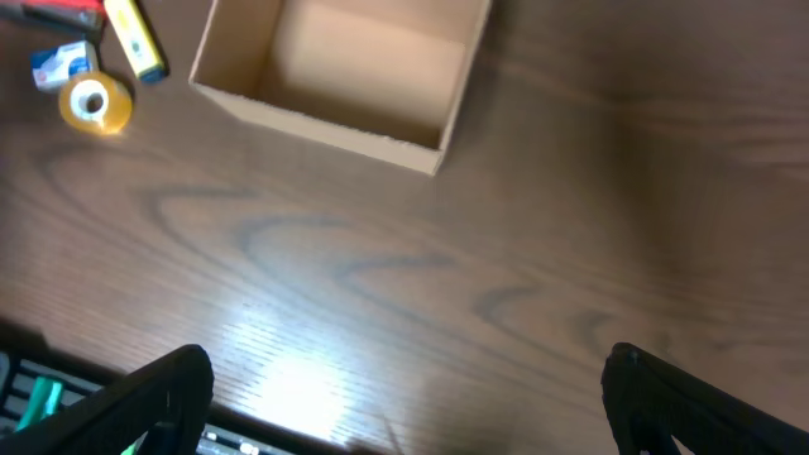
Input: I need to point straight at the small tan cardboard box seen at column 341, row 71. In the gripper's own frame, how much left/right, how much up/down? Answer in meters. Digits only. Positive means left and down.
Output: [+0.058, -0.043]
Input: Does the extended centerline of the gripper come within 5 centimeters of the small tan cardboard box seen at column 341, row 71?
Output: No
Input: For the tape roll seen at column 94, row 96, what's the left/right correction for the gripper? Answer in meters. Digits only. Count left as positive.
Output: +0.289
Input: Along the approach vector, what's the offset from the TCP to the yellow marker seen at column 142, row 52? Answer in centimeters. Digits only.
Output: 33.4
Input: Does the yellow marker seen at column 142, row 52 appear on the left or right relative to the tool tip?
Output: left
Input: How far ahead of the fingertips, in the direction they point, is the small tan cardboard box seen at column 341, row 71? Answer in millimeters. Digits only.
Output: 343
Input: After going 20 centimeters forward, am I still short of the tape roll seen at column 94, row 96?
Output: Yes
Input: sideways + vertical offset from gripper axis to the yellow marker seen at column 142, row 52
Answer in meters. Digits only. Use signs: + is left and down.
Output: [+0.241, -0.061]
